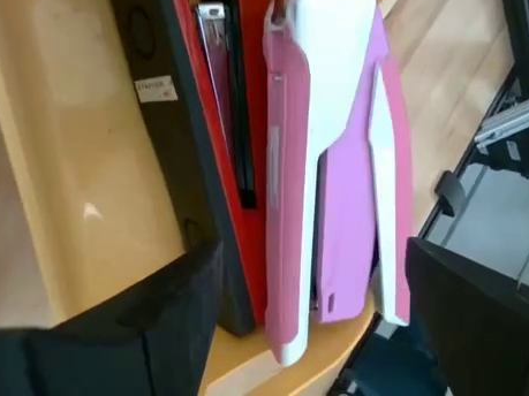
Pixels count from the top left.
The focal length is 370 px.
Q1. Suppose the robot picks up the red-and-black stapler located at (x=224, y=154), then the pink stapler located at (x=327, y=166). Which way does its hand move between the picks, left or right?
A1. Right

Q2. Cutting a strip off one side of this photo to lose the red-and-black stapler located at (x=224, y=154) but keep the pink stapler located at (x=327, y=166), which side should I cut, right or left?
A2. Left

